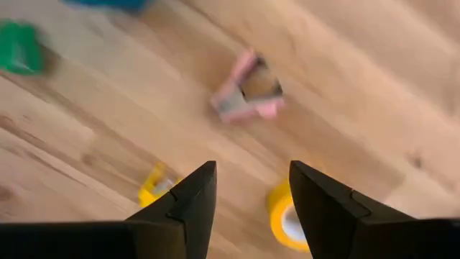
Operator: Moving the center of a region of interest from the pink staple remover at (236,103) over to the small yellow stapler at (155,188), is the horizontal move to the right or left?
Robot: left
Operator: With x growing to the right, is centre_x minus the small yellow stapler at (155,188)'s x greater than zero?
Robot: yes
